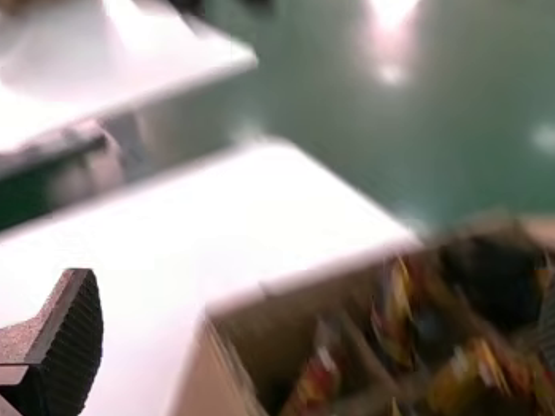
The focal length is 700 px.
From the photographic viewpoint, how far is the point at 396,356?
43.6 cm

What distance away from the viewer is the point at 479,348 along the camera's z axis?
0.402m

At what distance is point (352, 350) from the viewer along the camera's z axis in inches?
17.75

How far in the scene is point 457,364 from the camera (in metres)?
0.407

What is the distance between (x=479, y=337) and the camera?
0.455 meters

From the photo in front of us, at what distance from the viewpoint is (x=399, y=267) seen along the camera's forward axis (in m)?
0.451

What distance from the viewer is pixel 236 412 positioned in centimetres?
40.0

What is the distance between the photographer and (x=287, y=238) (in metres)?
0.953

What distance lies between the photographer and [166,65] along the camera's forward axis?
4.844 feet
